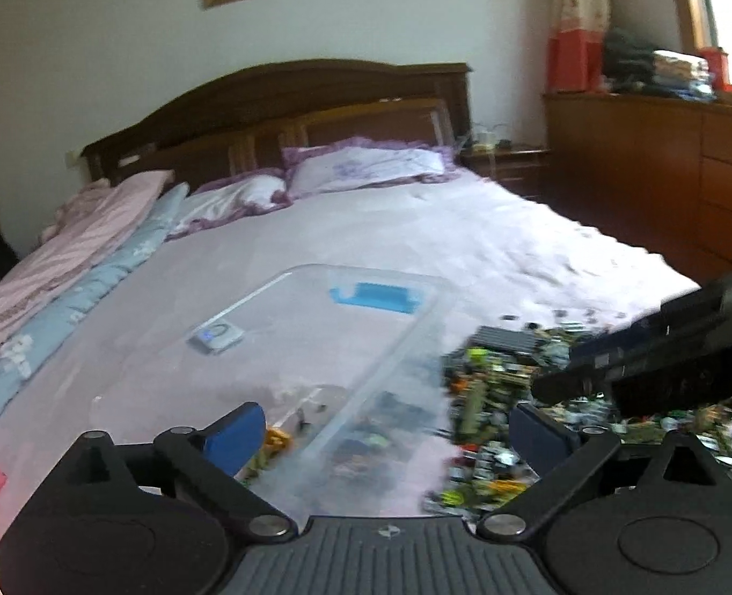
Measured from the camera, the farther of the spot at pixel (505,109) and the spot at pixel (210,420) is the spot at pixel (505,109).
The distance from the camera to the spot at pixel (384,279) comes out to 14 inches.
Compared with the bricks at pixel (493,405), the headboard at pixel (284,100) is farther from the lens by 55 inches.
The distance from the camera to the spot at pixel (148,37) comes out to 61 inches.
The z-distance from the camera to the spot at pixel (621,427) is 12 inches.
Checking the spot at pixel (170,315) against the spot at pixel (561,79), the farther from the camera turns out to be the spot at pixel (561,79).
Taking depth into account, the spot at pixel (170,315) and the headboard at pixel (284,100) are 56 inches apart.
